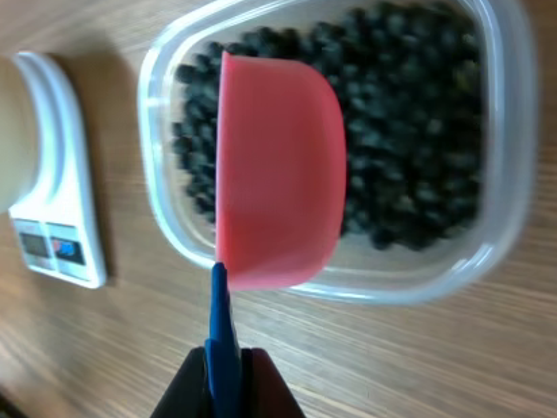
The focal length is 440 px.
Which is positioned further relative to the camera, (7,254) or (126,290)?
(7,254)

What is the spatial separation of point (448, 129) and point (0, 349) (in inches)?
28.42

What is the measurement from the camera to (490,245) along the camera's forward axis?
0.132m

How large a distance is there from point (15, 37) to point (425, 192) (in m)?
0.452

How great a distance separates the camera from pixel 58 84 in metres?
0.354

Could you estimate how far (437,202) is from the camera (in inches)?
6.55

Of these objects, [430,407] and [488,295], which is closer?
[488,295]

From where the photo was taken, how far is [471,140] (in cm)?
15.7

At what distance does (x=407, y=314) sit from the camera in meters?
0.229

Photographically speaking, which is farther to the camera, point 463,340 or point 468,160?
point 463,340

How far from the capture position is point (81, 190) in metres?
0.365

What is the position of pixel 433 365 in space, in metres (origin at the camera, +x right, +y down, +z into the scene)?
(0.076, 0.078, 0.226)

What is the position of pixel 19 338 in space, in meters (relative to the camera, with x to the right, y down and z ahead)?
(-0.361, 0.182, 0.574)

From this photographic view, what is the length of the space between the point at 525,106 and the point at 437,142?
0.040m

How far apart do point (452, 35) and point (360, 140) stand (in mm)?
47

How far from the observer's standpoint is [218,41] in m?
0.193

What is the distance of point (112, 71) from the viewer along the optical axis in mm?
338
